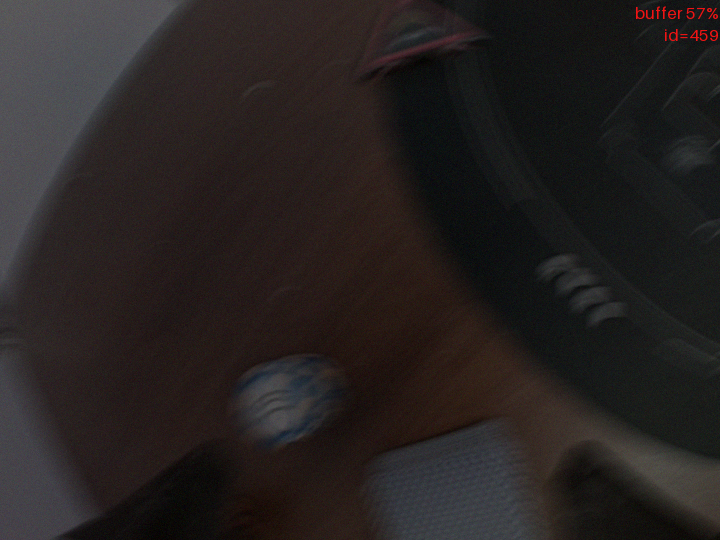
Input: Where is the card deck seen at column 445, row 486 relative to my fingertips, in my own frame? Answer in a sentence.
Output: The hand-frame displacement from the fingertips to the card deck seen at column 445, row 486 is 2.3 centimeters to the right, 6.7 centimeters down and 4.1 centimeters forward.
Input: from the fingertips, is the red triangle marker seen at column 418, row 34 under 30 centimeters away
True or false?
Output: True
